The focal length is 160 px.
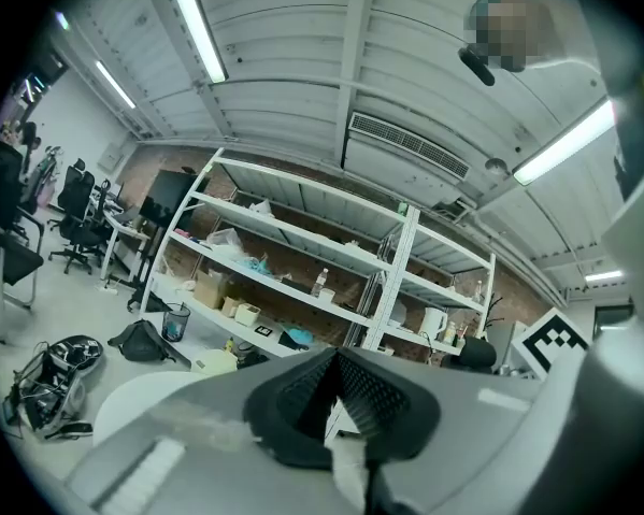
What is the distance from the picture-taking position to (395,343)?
1531 mm

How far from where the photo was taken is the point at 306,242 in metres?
1.390

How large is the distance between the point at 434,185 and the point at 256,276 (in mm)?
1911

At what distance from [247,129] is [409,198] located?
261.3 cm

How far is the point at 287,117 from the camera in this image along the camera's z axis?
1.716 m

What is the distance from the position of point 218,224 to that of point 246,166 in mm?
890

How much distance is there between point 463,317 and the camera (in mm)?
1560

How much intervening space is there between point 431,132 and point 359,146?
29.85 inches

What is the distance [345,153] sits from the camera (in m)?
1.658

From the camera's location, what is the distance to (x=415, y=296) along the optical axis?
5.197ft

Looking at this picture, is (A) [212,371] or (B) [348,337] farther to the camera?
(B) [348,337]

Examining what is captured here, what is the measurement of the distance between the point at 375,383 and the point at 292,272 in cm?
167.2

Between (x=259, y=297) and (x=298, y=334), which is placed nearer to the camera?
(x=298, y=334)

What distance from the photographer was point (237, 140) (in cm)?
200.1

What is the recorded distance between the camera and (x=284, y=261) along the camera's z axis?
1721 mm

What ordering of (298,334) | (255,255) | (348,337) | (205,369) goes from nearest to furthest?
(205,369), (298,334), (348,337), (255,255)

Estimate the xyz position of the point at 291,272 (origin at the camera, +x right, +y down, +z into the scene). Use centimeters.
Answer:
(-32.0, 15.9, 169.8)

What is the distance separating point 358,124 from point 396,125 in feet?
1.441

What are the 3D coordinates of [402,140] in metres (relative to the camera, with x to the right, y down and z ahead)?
(0.734, -1.099, 1.225)

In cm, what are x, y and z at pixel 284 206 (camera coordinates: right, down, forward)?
(-43.8, -58.9, 182.7)

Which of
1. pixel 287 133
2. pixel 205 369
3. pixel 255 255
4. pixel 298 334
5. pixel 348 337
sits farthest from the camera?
pixel 287 133

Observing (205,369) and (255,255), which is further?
(255,255)

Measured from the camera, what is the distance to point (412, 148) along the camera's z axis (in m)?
1.238
